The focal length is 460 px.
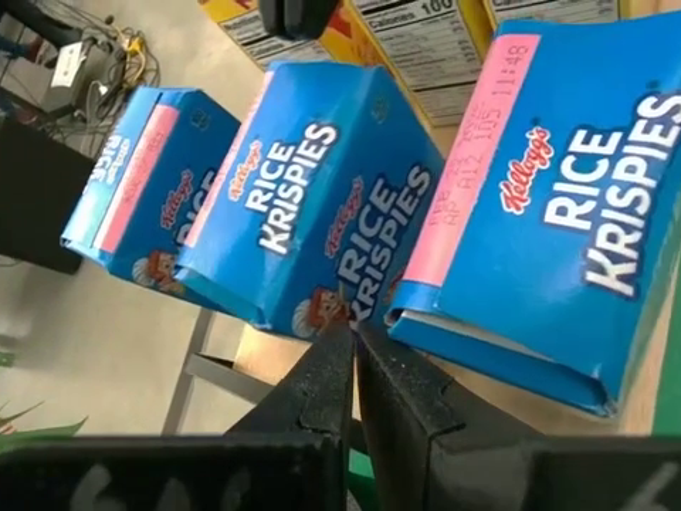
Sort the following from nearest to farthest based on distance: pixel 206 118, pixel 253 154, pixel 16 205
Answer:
1. pixel 253 154
2. pixel 206 118
3. pixel 16 205

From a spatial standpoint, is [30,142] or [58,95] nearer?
[30,142]

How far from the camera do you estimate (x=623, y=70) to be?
83 millimetres

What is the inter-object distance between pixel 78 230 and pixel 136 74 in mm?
2827

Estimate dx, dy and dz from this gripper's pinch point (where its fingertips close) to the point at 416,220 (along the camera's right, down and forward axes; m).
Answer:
(0.020, -0.031, 0.031)

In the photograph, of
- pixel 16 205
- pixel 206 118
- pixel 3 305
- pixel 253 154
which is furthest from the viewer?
pixel 3 305

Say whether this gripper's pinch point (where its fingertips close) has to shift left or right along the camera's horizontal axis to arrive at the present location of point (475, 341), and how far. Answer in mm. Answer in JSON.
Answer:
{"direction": "right", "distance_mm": 22}

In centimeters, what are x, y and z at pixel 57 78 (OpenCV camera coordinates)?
(-178.8, -111.6, 277.9)

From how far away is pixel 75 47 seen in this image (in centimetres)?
277.8

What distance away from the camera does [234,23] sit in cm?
19.9

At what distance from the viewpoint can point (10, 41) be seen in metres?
3.28

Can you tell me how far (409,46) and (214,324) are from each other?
1.54 metres

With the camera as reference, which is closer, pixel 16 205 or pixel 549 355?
pixel 549 355

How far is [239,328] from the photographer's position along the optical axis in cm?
155.4

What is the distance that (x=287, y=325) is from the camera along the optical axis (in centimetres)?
11.2

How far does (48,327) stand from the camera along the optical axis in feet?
7.13

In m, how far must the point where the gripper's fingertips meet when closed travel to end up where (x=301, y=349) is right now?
0.14

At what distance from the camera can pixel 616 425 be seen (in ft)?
0.55

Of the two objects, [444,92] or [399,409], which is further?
[444,92]

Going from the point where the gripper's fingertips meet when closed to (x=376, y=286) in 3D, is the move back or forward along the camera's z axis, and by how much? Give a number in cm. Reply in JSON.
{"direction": "forward", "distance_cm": 2.4}

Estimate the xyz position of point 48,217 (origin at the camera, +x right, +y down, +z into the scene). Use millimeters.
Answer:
(-1373, -177, 2068)

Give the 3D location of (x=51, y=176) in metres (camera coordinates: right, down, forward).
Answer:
(-1.355, -0.369, 2.062)

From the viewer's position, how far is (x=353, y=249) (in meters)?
0.12

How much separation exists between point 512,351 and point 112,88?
3.05m

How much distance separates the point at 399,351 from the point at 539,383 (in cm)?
2.6

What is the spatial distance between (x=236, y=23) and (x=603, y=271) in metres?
0.18

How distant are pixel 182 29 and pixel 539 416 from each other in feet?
9.20
